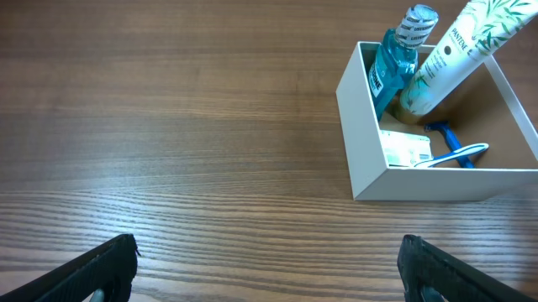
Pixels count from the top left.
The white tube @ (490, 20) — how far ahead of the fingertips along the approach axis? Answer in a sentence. Ignoring sideways offset, the white tube @ (490, 20) is ahead of the fingertips along the gripper's pointing direction by 23.6cm.
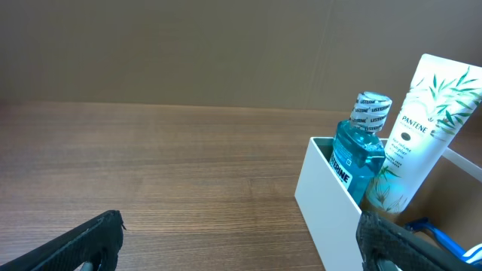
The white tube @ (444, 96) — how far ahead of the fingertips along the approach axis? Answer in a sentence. Ignoring sideways offset, the white tube @ (444, 96) is ahead of the fingertips along the gripper's pointing direction by 16.5cm.
